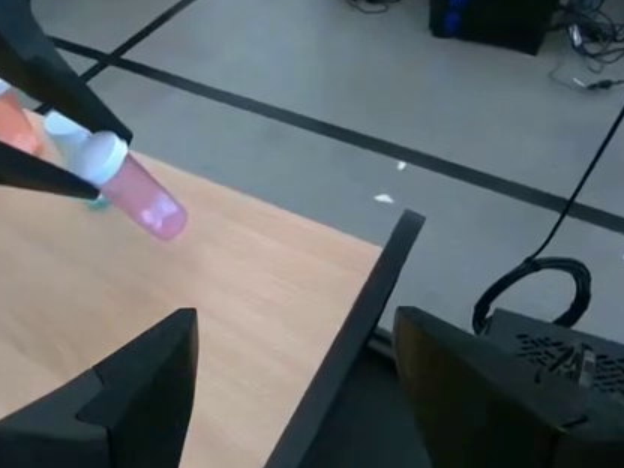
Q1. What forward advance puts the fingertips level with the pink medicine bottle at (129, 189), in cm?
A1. 12.6 cm

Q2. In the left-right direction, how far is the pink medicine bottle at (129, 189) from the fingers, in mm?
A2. left 67 mm

